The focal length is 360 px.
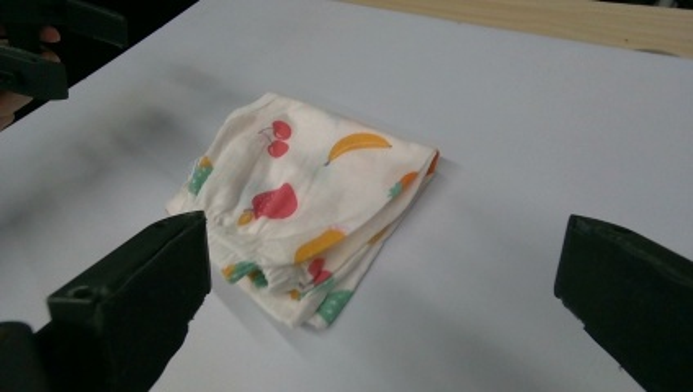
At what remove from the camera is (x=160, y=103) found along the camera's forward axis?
1.245ft

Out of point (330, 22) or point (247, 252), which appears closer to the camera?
point (247, 252)

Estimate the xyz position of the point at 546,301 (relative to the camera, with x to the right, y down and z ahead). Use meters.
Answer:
(0.096, 0.051, 0.169)

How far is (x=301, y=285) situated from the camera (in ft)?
0.65

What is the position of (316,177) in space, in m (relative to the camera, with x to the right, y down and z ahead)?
(-0.020, -0.012, 0.238)

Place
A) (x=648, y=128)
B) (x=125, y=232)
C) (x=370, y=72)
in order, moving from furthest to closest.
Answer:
(x=370, y=72), (x=125, y=232), (x=648, y=128)

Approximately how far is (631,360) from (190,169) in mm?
298

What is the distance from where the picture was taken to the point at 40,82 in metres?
0.20

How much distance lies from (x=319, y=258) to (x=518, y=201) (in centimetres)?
11.9

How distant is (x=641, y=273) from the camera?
2.65 inches

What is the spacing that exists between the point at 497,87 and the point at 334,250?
177 millimetres

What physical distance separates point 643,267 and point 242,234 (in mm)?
183

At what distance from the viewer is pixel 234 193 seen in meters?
0.23

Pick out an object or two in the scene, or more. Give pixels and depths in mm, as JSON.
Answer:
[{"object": "folded cloth", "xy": [306, 203], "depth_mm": 227}]

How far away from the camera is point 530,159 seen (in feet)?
0.72

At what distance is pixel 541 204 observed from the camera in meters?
0.20

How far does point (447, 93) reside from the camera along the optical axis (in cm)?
27.5

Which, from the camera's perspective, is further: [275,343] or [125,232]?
[125,232]
